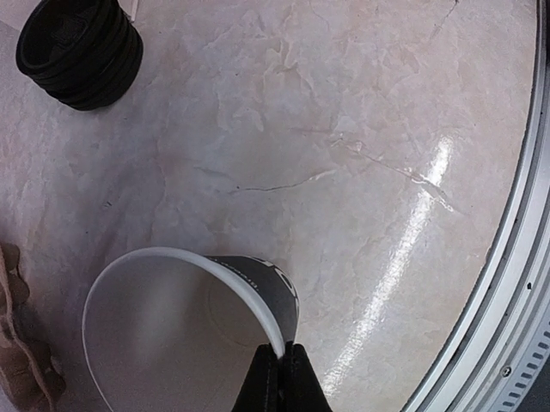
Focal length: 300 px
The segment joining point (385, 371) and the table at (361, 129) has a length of 18.8 centimetres.
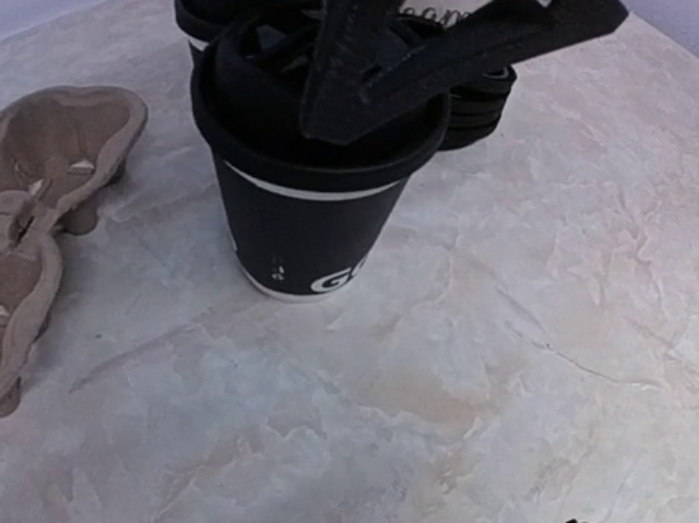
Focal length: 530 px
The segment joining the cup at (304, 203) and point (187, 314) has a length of 10.4 centimetres.
